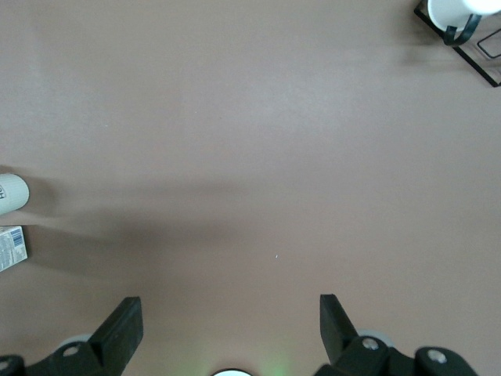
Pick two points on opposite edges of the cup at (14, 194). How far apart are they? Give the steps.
Actual size ≈ 7.1 cm
Endpoints: (14, 175), (14, 210)
Size in pixels = 210 - 175 = 35 px
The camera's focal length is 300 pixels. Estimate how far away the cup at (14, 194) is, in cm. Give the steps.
Distance = focal length * actual size / size in pixels = 300 * 7.1 / 35 = 60.9 cm
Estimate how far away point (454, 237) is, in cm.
63.5
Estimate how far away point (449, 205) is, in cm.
62.3
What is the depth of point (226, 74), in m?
0.58
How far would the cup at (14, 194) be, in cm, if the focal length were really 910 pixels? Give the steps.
Distance = focal length * actual size / size in pixels = 910 * 7.1 / 35 = 184.6 cm
